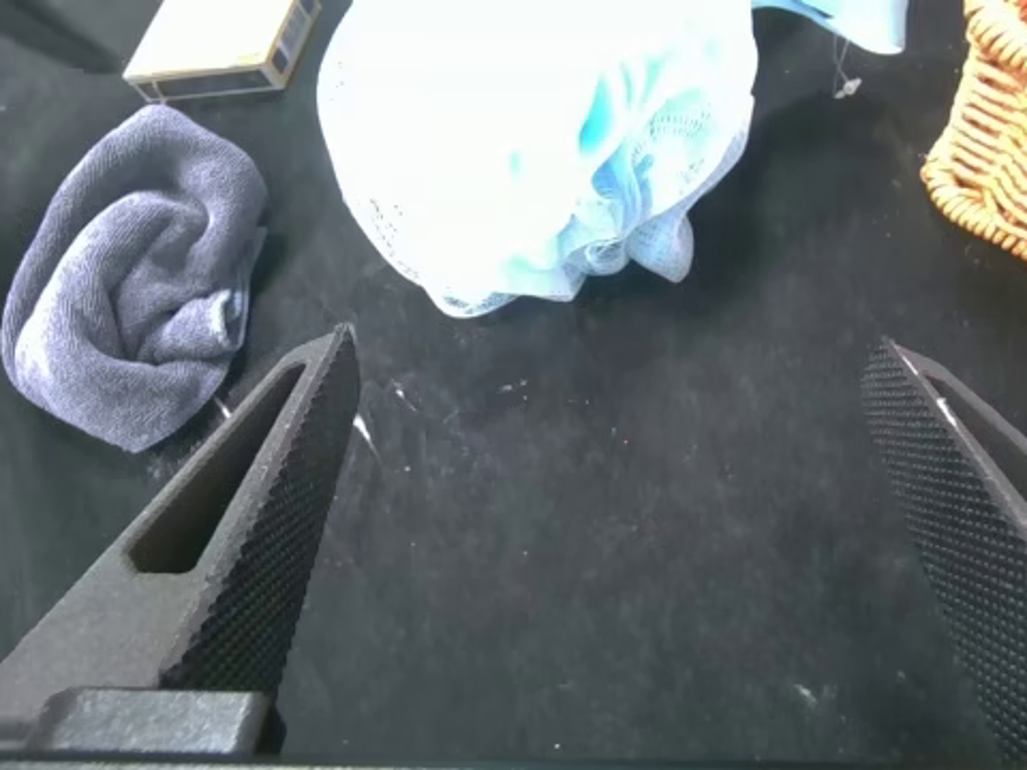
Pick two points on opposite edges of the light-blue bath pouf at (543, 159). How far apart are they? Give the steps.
Physical span ≈ 12.6 cm
Opposite edges: (330, 159), (737, 159)
Span in the image = 737 - 330 = 407 px
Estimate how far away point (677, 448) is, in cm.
21.4
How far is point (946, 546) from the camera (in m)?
0.100
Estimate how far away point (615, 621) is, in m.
0.198
